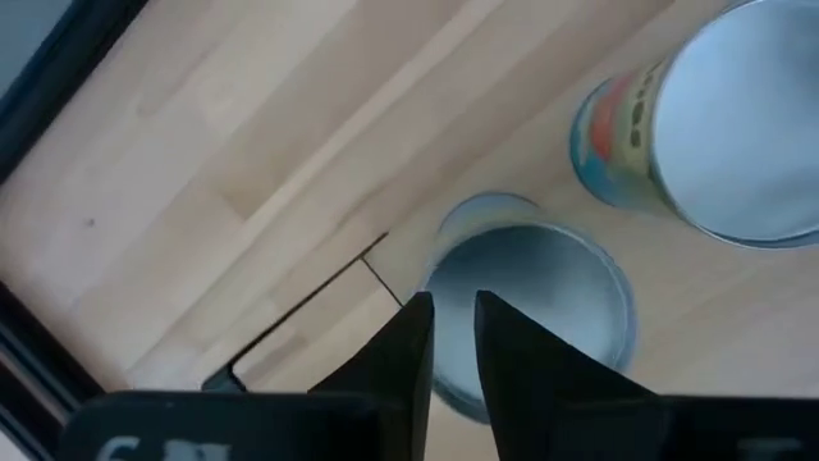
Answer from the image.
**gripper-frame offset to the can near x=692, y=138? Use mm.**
It's 74 mm to the right, 40 mm up and 30 mm forward.

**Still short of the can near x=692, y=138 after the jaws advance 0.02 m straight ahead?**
Yep

